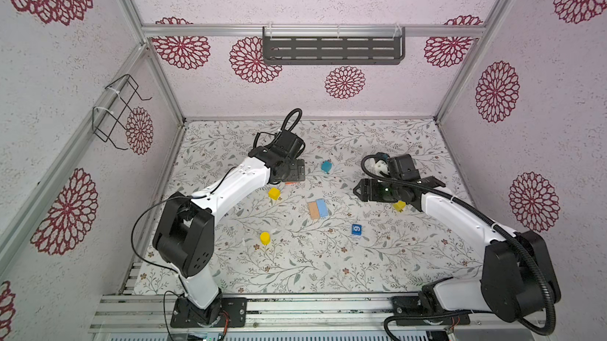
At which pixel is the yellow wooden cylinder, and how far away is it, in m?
(264, 238), 0.868 m
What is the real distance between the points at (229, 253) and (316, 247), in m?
0.277
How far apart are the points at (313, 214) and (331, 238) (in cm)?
9.9
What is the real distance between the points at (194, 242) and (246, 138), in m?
0.742
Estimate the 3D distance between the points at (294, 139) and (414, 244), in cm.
54.2
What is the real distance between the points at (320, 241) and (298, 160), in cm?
27.7
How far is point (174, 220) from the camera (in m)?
0.467
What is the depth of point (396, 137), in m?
1.177
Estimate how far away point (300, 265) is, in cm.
84.1
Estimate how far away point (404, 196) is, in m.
0.651
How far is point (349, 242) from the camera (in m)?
0.885
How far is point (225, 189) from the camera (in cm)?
52.3
